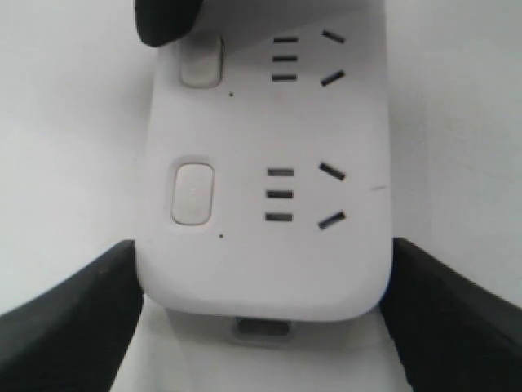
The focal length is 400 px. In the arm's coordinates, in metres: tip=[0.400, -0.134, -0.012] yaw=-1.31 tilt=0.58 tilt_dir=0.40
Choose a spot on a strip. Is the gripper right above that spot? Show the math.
Strip: at (269, 245)
Where the gripper would land: (264, 285)
Offset right in the picture ≈ 0.002 m
Offset up in the picture ≈ 0.011 m
Picture right, in the arm's axes = (cos(yaw), sin(yaw)) = (cos(-1.31), sin(-1.31)) = (0.258, -0.966)
Picture up, in the arm's axes = (-sin(yaw), cos(yaw)) = (0.966, 0.258)
Move = offset right · picture right + offset up · picture up = 0.002 · (0.258, -0.966) + 0.011 · (0.966, 0.258) = (0.011, 0.001) m
New position = tip + move = (0.400, -0.134) + (0.011, 0.001) = (0.411, -0.133) m
Length of the move = √(0.011² + 0.001²) = 0.011 m
Lined up (within 0.02 m)? 0.011 < 0.02, so yes
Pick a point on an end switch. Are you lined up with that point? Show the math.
End switch: at (192, 193)
Where the gripper would land: (264, 285)
Offset right in the picture ≈ -0.020 m
Offset up in the picture ≈ 0.026 m
Picture right, in the arm's axes = (cos(yaw), sin(yaw)) = (cos(-1.31), sin(-1.31)) = (0.258, -0.966)
Picture up, in the arm's axes = (-sin(yaw), cos(yaw)) = (0.966, 0.258)
Move = offset right · picture right + offset up · picture up = -0.020 · (0.258, -0.966) + 0.026 · (0.966, 0.258) = (0.020, 0.026) m
New position = tip + move = (0.400, -0.134) + (0.020, 0.026) = (0.420, -0.108) m
Length of the move = √(0.020² + 0.026²) = 0.033 m
Lined up (within 0.02 m)? 0.033 ≥ 0.02, so no
